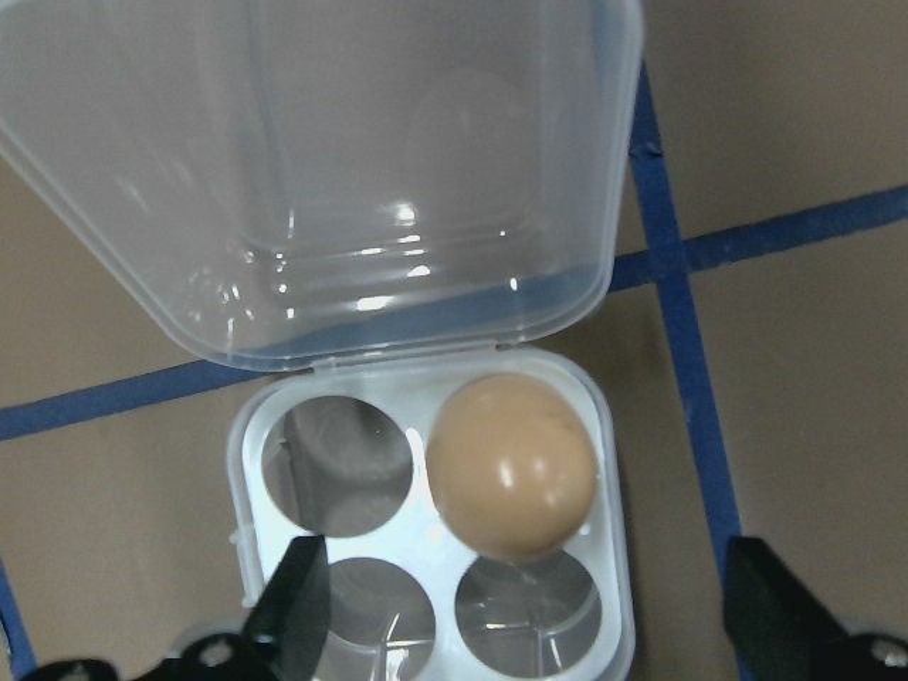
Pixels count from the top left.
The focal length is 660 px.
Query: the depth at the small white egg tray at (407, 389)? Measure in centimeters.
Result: around 17.8 cm
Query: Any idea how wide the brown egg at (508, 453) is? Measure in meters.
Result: around 0.041 m
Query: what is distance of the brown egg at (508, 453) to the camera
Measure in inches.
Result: around 6.0 in
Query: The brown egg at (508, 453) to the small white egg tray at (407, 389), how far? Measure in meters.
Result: around 0.039 m
